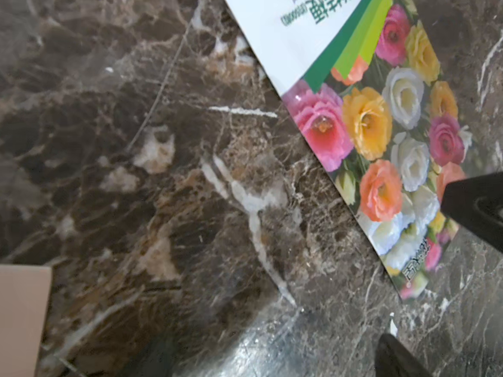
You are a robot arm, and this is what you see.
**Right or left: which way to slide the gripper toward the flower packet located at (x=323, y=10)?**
right

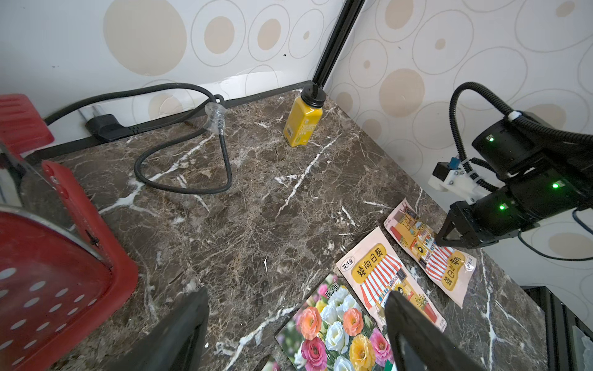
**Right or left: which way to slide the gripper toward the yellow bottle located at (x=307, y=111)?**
right

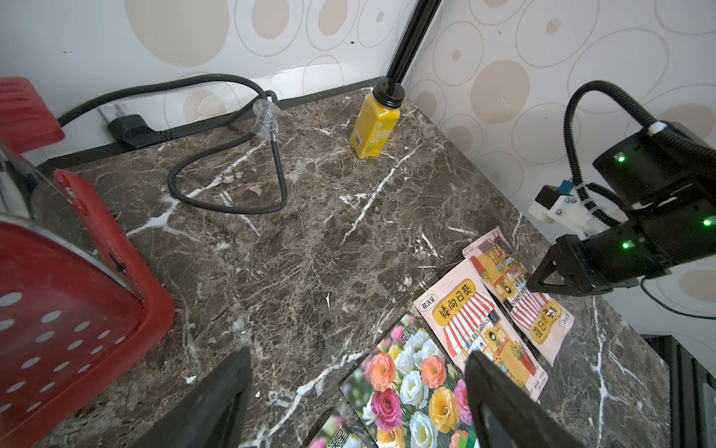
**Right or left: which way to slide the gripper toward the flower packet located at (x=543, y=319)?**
right

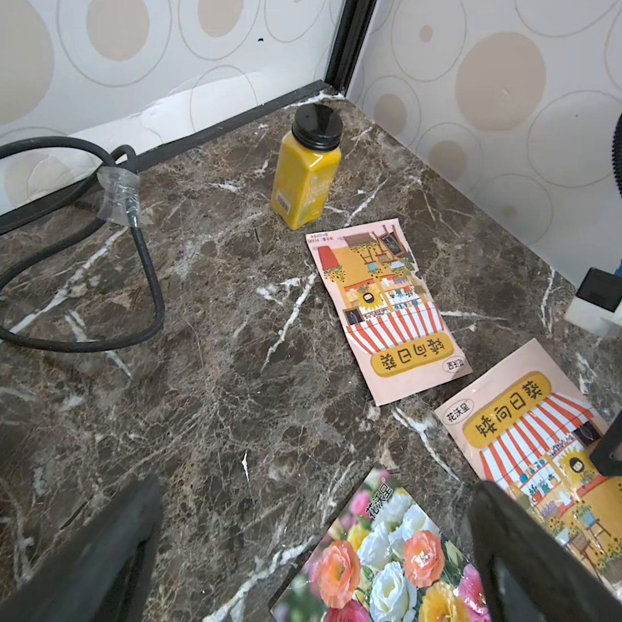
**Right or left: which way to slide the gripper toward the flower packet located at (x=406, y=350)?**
right

